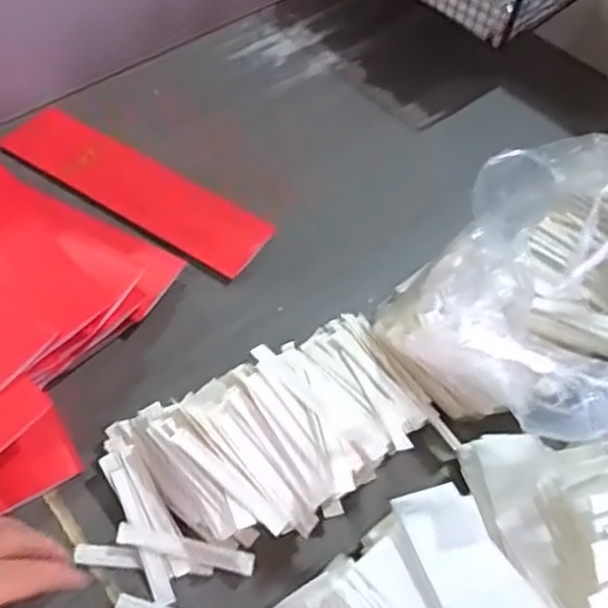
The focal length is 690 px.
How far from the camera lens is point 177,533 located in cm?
46.9

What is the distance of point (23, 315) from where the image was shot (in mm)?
498

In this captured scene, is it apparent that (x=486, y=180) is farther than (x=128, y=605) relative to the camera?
Yes

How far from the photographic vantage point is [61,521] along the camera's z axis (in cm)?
46.9

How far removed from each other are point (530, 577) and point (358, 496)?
119mm

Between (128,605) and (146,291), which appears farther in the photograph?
(146,291)

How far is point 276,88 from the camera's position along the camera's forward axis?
2.476 feet

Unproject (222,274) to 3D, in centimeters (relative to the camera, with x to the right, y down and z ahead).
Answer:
(-7.3, -2.7, 59.5)

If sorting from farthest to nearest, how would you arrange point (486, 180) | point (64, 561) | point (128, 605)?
point (486, 180) > point (128, 605) > point (64, 561)

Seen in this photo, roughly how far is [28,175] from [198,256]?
18.6 cm

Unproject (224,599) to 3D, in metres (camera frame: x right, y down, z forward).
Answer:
(-0.054, 0.191, 0.461)

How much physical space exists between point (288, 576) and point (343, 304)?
225 millimetres

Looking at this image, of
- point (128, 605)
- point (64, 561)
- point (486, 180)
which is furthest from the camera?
point (486, 180)

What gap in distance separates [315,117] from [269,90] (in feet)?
0.209

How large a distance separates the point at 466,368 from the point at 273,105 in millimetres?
377

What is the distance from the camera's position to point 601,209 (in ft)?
1.687

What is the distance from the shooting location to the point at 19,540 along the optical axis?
39.6cm

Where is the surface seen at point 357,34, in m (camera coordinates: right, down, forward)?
(0.061, -0.325, 0.815)

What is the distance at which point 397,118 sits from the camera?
29.22 inches

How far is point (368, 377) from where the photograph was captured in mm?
533

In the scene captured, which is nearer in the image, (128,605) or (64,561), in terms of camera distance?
(64,561)

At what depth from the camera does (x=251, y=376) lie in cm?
48.7

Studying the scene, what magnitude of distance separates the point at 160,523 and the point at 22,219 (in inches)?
10.56
